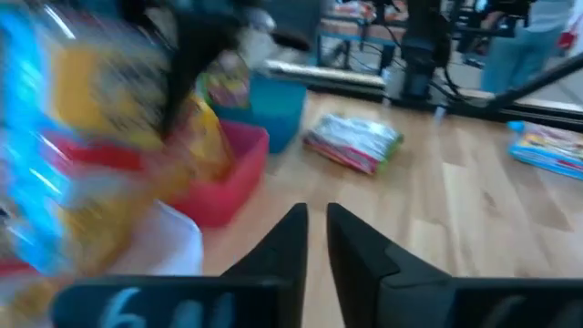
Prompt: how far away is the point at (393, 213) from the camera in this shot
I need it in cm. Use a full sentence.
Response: The point at (393, 213) sits 34.8 centimeters from the camera.

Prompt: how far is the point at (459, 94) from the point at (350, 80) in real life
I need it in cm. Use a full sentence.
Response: From the point at (350, 80) to the point at (459, 94) it is 23.6 centimeters.

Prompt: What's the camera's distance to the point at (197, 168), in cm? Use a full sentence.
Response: The point at (197, 168) sits 32.7 centimeters from the camera.

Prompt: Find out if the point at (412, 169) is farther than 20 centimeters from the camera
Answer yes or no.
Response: yes

